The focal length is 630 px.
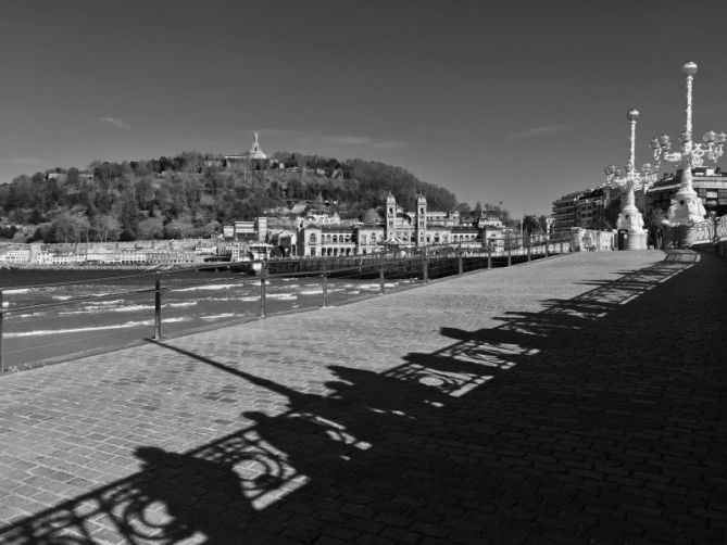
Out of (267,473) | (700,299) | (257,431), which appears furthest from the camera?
(700,299)

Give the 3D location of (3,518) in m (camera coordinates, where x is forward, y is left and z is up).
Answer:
(3.16, 1.81, -1.24)

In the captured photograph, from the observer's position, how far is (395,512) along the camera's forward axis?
126 inches

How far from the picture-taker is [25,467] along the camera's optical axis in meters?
3.85

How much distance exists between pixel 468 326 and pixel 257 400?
16.0 feet

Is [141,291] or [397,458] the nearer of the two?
[397,458]

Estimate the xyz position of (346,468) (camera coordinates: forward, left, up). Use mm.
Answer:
(3811, 106, -1192)

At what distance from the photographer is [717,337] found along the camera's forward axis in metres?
8.11

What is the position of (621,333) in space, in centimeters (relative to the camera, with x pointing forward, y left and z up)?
(854, -351, -84)

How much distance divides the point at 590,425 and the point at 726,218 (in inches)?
1138

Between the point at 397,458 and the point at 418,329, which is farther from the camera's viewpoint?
the point at 418,329

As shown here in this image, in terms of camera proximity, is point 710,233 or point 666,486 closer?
point 666,486

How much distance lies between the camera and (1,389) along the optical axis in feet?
19.5

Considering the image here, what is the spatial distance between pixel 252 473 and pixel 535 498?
1.62 meters

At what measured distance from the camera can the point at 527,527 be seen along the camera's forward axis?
9.91ft

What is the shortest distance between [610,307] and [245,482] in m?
9.29

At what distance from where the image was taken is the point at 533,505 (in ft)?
10.7

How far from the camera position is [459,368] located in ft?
21.7

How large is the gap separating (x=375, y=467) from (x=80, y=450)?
197cm

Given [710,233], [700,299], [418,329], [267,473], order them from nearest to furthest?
[267,473] → [418,329] → [700,299] → [710,233]

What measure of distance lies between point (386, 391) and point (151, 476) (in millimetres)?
2448

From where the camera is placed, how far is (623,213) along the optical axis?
41.5 metres

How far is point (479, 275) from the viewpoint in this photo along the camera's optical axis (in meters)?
20.6
